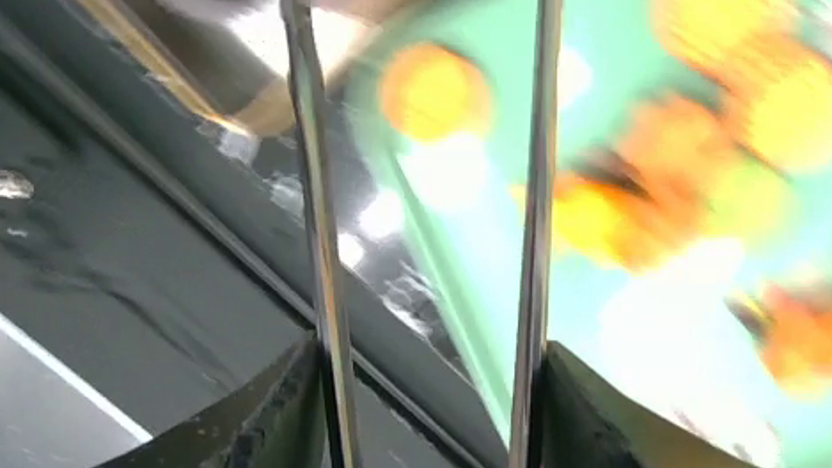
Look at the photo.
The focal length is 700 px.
As pictured, are the gripper fingers to the left or the right of the mint-green tray at (659, 334)?
Answer:
left
Quick check: if the gripper pushes 20 cm straight ahead, do the fingertips stop short of the mint-green tray at (659, 334)? Reply YES or NO.
Answer:
NO
